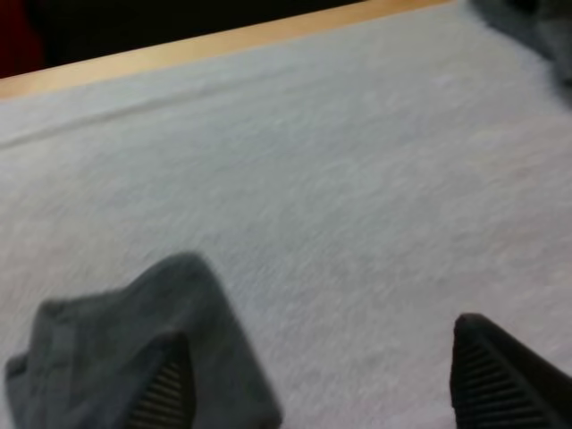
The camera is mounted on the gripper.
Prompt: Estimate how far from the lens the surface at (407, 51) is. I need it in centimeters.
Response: 62.1

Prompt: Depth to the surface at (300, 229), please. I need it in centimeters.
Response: 45.7

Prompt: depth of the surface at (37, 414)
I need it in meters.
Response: 0.327

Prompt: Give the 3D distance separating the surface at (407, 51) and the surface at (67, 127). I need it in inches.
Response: 14.9

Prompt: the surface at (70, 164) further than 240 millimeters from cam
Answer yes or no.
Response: Yes.

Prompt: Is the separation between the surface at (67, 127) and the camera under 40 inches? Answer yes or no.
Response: Yes.

